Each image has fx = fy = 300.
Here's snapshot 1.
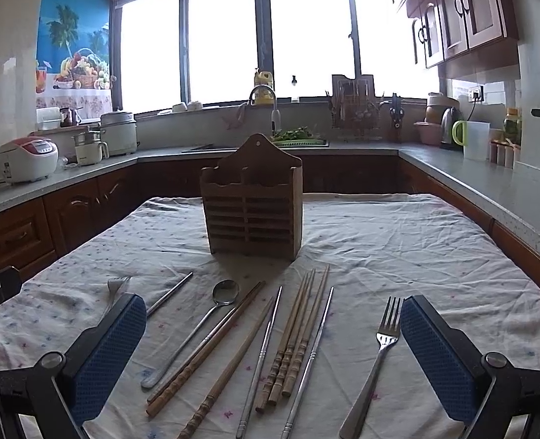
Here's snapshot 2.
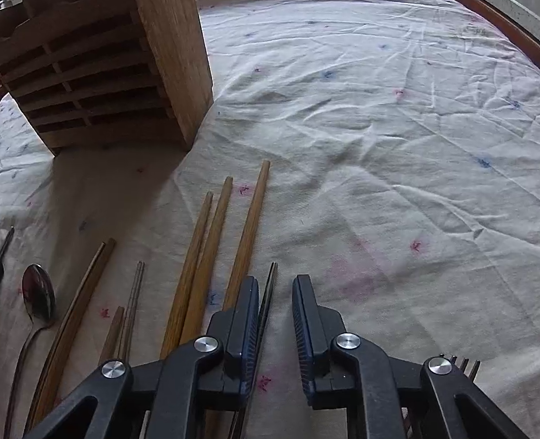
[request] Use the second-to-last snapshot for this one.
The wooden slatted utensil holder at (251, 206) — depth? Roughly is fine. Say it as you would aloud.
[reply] forty-five centimetres
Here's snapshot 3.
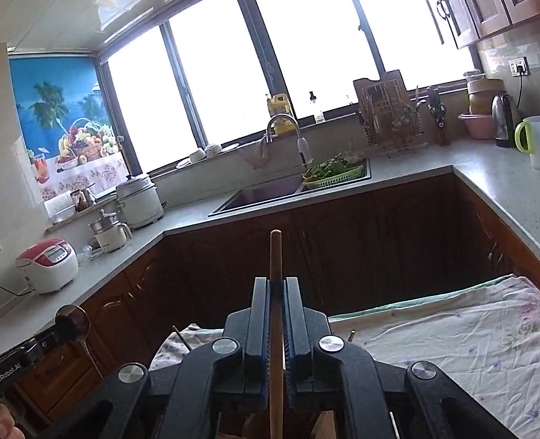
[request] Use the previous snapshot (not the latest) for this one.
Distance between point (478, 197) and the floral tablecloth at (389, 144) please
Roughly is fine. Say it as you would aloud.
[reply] six centimetres
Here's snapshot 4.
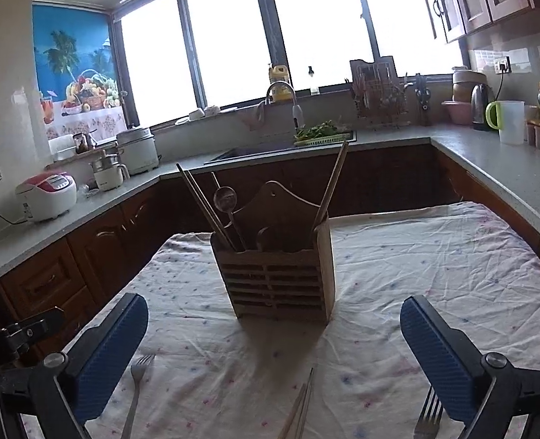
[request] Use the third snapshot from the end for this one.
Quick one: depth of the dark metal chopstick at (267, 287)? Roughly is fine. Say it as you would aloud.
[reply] thirteen centimetres
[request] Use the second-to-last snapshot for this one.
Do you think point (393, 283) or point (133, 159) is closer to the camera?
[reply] point (393, 283)
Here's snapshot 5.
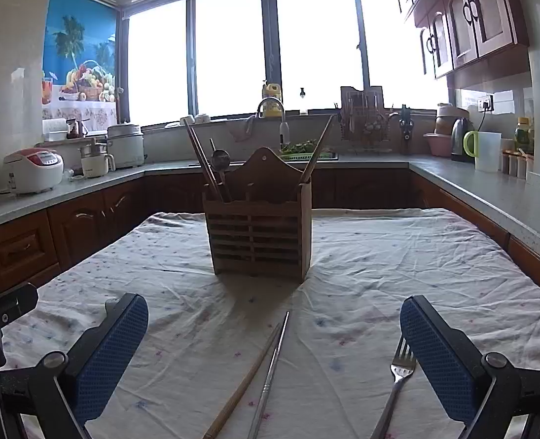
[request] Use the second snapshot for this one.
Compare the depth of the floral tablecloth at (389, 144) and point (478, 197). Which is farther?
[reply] the floral tablecloth at (389, 144)
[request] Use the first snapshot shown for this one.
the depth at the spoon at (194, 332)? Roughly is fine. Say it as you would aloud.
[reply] thirty centimetres
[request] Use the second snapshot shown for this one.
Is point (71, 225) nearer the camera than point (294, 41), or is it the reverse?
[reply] point (71, 225)
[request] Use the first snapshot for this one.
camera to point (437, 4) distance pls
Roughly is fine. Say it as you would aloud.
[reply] one hundred eight centimetres
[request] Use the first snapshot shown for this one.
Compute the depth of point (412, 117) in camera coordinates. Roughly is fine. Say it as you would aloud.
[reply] one hundred seventy-one centimetres
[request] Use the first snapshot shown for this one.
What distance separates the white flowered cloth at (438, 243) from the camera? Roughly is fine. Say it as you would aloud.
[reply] forty-six centimetres
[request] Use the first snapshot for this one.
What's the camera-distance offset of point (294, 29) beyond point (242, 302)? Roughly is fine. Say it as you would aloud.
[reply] one hundred fifty-six centimetres
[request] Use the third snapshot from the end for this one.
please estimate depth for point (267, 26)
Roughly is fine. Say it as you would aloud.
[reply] one hundred sixty-nine centimetres
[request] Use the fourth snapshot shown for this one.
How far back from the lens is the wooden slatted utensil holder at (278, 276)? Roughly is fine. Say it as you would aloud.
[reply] thirty-eight centimetres
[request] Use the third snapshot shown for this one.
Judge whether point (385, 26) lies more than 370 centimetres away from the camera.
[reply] nope
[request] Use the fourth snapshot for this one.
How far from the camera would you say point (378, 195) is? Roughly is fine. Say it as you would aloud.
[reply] one hundred thirty-six centimetres
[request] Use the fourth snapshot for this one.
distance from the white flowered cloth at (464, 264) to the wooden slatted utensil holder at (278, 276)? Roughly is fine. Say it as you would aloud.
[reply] thirty-one centimetres
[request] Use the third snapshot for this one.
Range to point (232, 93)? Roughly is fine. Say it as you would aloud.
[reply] one hundred ninety-four centimetres
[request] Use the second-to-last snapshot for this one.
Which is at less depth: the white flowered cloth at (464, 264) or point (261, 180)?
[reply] the white flowered cloth at (464, 264)
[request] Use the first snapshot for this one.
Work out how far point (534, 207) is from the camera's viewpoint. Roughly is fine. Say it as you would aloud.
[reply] forty-three centimetres
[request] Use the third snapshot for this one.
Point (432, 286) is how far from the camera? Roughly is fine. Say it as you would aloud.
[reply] one hundred twenty-four centimetres
